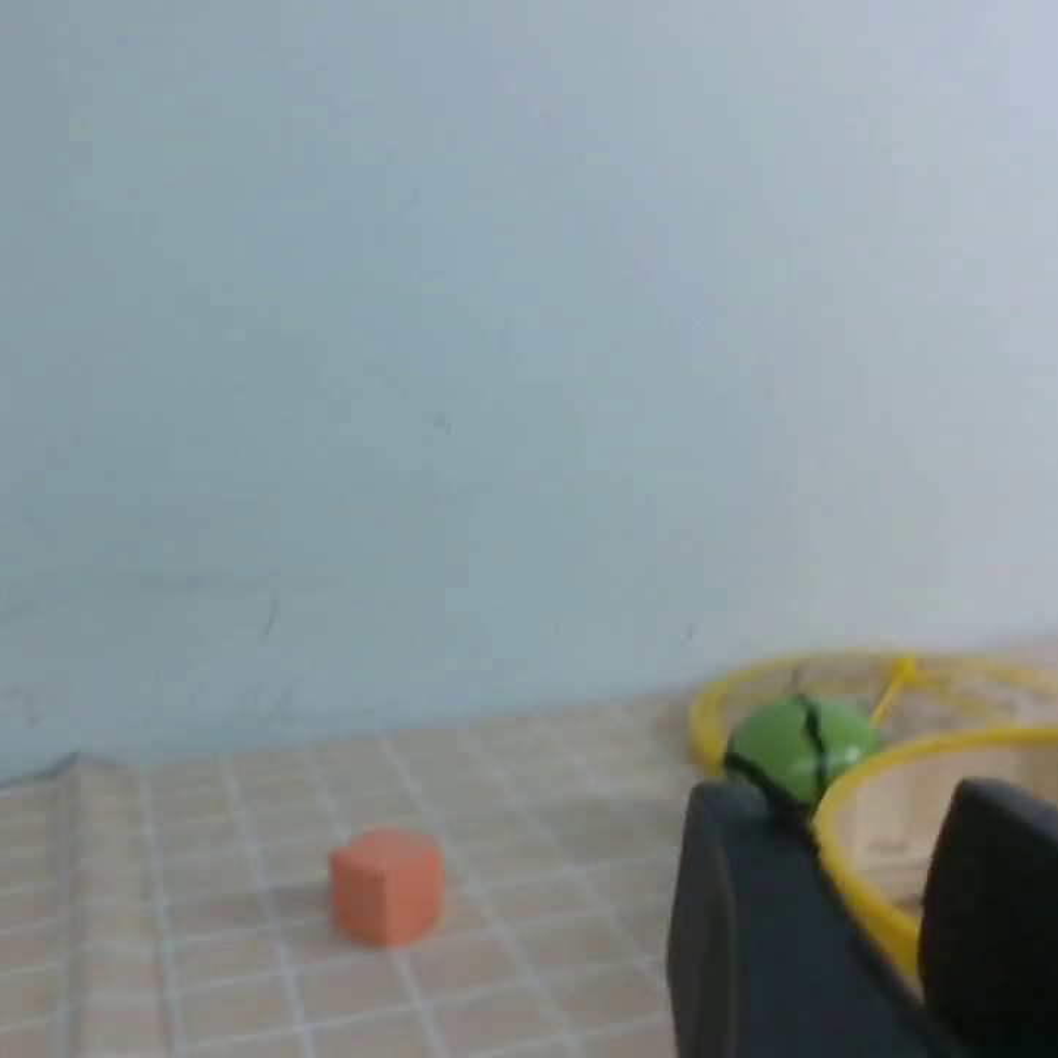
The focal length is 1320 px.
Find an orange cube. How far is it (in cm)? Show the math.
Pixel: (388, 886)
Edges: (329, 887), (443, 887)
Size in pixels = 443 - 329 = 114 px
Actual size ≈ 4.2 cm
Distance from the camera = focal length × actual size / size in pixels = 1320 × 4.2 / 114 = 48.6 cm
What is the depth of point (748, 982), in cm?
8.2
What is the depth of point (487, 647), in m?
0.683
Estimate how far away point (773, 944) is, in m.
0.086
